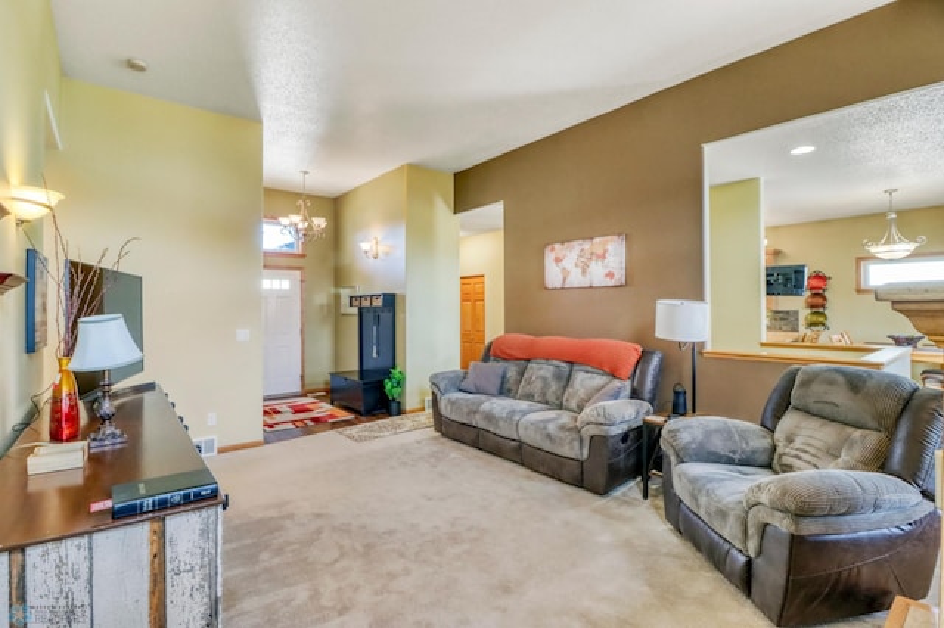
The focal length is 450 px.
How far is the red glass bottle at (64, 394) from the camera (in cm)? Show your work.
Opposite edges: (65, 356), (64, 442)
Actual size ≈ 34.5 cm
Apparent size = √((65 - 64)² + (442 - 356)²) = 86 px
Distance from the camera = focal length × actual size / apparent size = 450 × 34.5 / 86 = 180.5 cm
